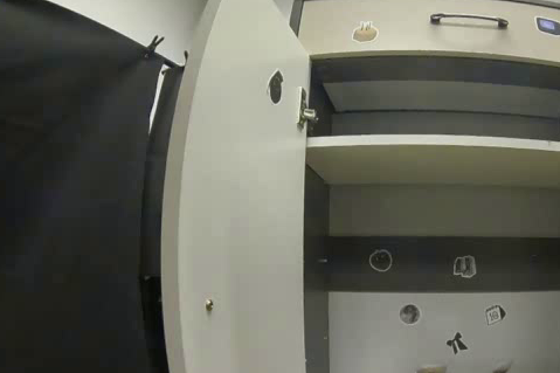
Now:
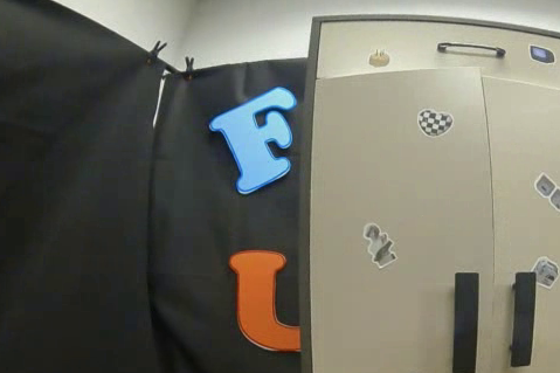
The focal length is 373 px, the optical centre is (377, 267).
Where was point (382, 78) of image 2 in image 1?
[369, 55]
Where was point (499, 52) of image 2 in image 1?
[501, 22]
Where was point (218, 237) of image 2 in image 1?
hidden
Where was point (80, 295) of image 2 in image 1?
[71, 292]
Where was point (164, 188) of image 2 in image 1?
[160, 183]
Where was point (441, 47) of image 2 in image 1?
[434, 18]
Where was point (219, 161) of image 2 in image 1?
hidden
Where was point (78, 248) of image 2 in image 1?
[70, 244]
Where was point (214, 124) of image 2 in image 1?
hidden
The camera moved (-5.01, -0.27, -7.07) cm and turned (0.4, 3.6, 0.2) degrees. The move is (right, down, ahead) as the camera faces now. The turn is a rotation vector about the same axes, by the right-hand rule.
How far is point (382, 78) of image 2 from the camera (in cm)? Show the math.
In image 1: (369, 55)
Lens distortion: too large to triangulate
Estimated depth ≈ 44.4 cm
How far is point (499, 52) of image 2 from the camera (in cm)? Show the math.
In image 1: (501, 22)
Lens distortion: too large to triangulate
Estimated depth ≈ 49.8 cm
